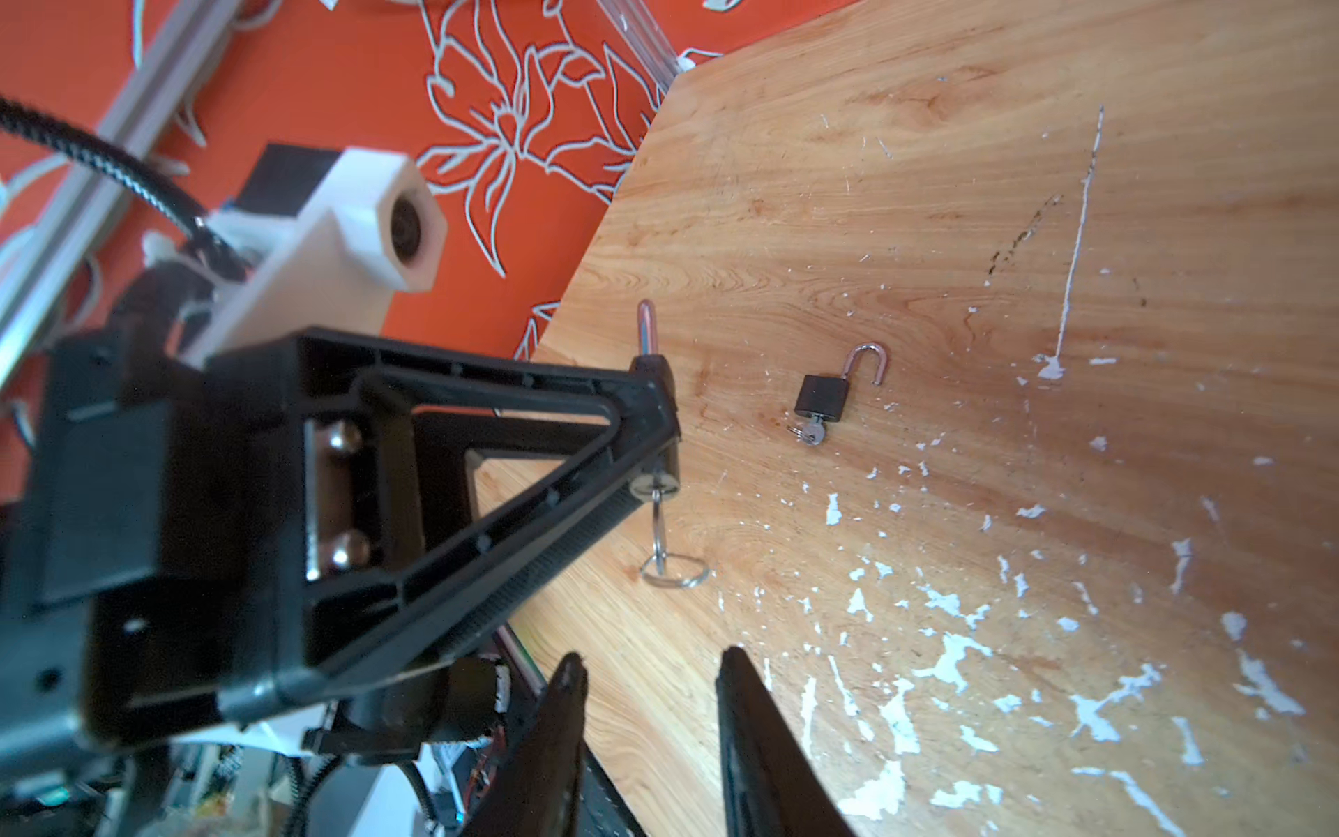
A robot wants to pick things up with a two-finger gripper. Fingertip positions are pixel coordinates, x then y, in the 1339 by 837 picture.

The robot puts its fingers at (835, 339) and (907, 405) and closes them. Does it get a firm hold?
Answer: No

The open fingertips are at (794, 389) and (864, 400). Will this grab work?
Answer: Yes

